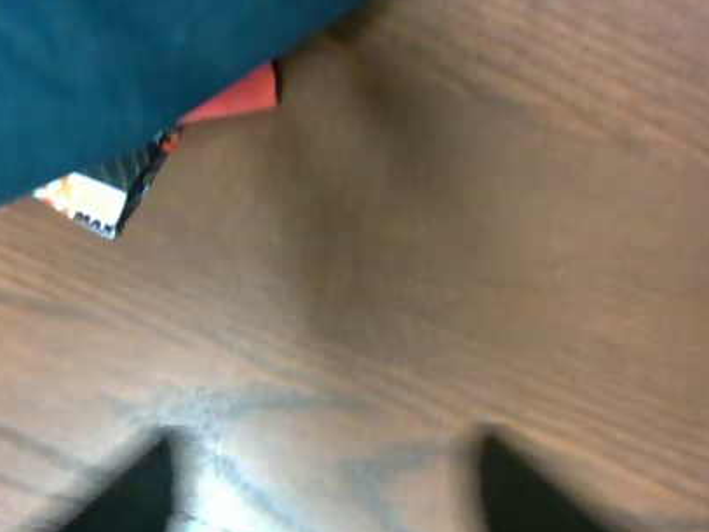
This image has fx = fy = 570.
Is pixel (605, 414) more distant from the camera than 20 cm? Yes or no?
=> yes
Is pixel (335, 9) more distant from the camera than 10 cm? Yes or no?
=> yes
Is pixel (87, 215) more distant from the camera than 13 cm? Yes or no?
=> yes
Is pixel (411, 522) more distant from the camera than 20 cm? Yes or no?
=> yes
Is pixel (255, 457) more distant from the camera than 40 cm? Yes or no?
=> no
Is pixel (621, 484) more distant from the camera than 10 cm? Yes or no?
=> yes
